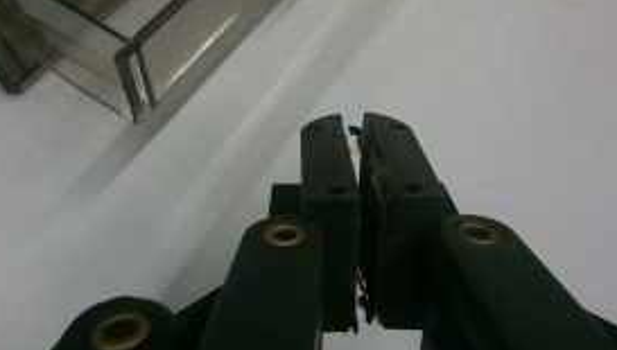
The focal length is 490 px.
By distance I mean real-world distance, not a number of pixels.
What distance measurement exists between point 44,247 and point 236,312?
12.1 centimetres

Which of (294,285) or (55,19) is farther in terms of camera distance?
(55,19)

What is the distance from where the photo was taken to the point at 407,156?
90mm

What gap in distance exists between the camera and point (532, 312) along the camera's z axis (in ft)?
0.194

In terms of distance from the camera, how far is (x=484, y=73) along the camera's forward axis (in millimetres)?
198

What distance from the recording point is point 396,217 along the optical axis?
7.9cm

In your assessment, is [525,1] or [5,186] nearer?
[5,186]

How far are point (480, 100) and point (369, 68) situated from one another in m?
0.045

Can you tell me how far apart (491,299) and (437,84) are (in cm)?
14.5

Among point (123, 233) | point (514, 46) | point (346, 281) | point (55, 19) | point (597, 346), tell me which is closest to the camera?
point (597, 346)

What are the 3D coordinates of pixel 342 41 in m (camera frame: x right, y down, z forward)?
(0.014, -0.055, 0.200)

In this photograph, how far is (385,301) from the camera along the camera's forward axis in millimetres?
82

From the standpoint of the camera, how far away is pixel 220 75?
0.618ft

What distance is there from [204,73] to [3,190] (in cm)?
8.0

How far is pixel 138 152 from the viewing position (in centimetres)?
17.2

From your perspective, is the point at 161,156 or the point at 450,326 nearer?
the point at 450,326

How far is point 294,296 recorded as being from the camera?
0.202 feet

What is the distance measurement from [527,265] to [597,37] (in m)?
0.188

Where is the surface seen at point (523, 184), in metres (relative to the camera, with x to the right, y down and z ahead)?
(0.077, 0.003, 0.177)

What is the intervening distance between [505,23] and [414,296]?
0.558 ft

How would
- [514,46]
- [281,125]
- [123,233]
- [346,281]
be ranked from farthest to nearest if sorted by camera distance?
[514,46] → [281,125] → [123,233] → [346,281]

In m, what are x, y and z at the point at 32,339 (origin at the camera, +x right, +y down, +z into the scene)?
(-0.079, 0.047, 0.143)

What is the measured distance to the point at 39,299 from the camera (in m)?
0.148
